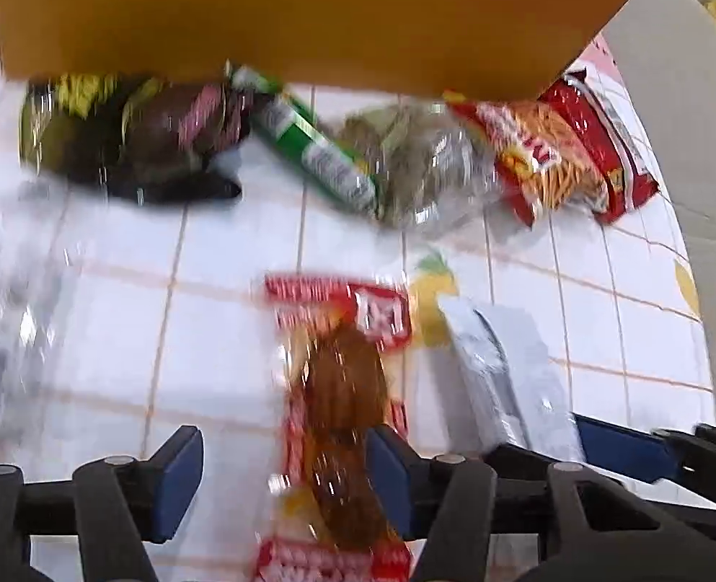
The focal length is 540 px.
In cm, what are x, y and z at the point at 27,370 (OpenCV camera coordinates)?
(-10.8, 2.6, 15.2)

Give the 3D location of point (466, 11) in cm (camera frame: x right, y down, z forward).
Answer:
(5.3, -12.9, 22.3)

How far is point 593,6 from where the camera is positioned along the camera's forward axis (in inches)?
9.04

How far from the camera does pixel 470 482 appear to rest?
3.77 inches

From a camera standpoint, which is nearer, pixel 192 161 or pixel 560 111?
pixel 192 161

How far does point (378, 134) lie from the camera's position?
0.230m

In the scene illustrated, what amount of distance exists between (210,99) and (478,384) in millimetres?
149

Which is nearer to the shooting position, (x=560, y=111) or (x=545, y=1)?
(x=545, y=1)

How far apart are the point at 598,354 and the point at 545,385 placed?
80 millimetres

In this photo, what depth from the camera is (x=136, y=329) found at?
0.590 ft

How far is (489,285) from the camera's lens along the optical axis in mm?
256

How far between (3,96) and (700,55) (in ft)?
2.678

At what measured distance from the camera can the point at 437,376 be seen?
222 mm

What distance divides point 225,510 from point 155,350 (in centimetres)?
6.2

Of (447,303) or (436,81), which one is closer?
(447,303)

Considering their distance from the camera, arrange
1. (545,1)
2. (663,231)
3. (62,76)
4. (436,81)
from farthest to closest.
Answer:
(663,231) → (436,81) → (545,1) → (62,76)

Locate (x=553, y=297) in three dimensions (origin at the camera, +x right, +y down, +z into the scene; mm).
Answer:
(104, 3, 272)

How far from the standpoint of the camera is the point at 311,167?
222 millimetres

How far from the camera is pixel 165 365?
17.9 centimetres

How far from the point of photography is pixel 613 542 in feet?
0.221

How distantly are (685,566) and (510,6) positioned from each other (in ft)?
0.786

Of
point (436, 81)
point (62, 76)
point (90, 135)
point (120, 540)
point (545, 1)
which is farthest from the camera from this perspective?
point (436, 81)

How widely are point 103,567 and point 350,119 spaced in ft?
0.704
